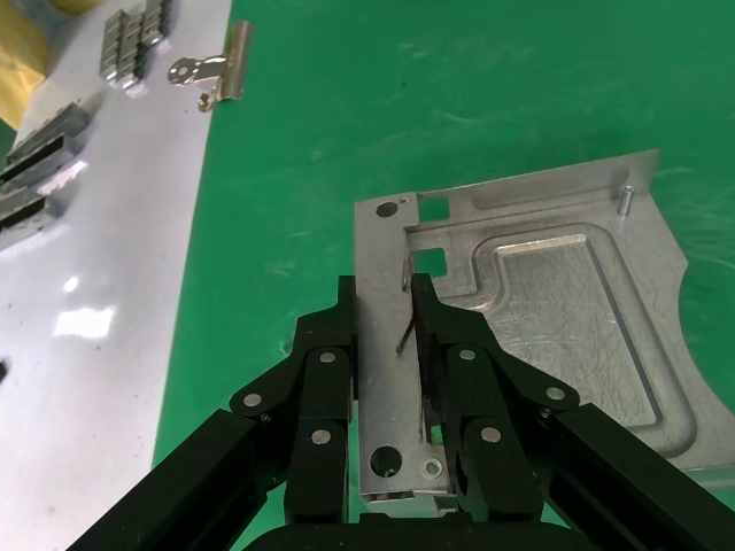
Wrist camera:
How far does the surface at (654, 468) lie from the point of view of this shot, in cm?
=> 8.7 cm
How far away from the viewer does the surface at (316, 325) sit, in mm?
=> 137 mm
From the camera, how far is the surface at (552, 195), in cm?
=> 19.5 cm
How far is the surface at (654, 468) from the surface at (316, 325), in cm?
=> 8.4 cm
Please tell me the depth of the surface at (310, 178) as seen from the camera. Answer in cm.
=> 28.0 cm
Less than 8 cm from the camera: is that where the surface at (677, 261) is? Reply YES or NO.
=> NO
